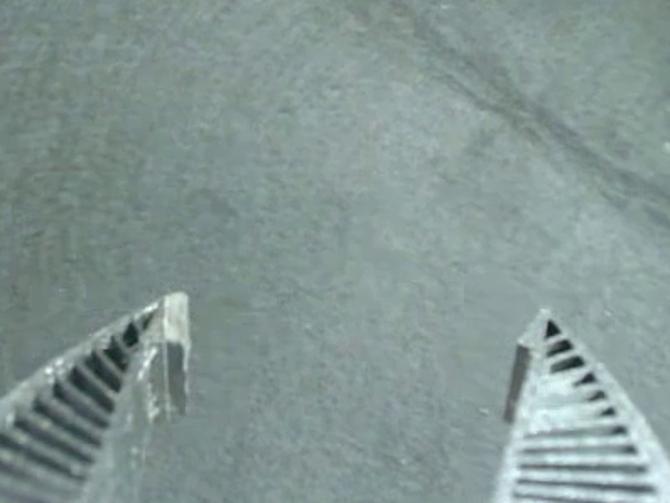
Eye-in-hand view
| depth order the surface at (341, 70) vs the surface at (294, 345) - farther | the surface at (341, 70) |
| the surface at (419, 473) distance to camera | 16.3 centimeters |
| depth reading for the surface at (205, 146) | 17.6 centimeters |
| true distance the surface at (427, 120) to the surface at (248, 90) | 4.5 centimeters |
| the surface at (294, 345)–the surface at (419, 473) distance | 3.5 centimeters |
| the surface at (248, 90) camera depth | 18.4 centimeters |
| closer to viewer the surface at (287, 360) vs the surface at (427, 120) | the surface at (287, 360) |
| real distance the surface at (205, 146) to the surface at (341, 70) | 4.1 centimeters |
